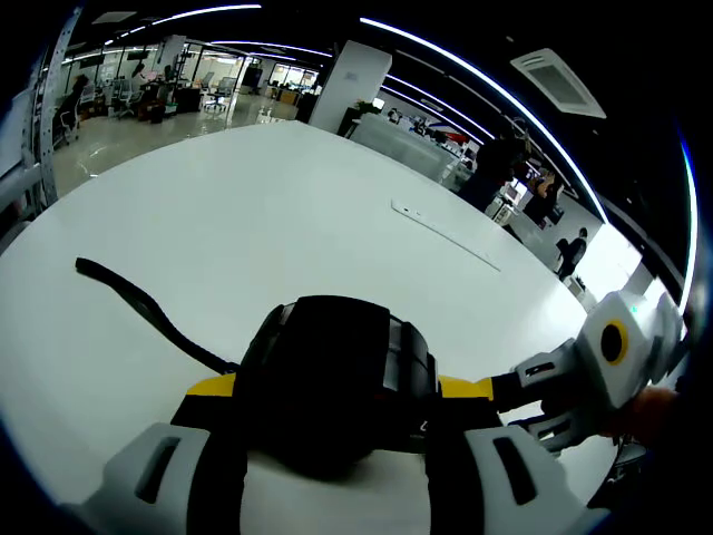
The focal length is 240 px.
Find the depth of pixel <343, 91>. 4001 millimetres or so.
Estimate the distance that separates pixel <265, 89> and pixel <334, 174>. Best guess: 6437 millimetres.
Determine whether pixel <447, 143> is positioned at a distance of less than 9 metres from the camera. yes
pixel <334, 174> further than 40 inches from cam no
